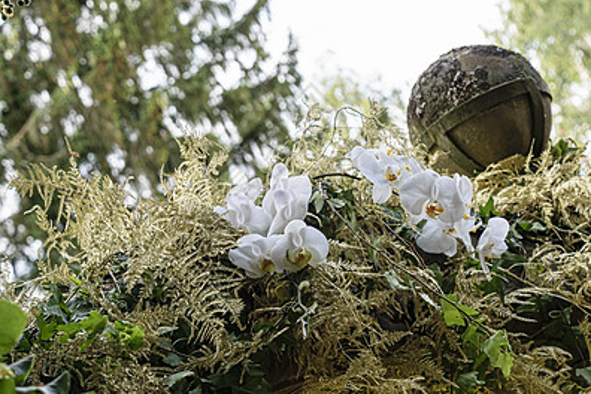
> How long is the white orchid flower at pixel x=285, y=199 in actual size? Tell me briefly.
9 cm end to end.
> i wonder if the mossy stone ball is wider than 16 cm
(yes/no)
Yes.
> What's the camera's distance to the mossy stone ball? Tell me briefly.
Roughly 193 cm.
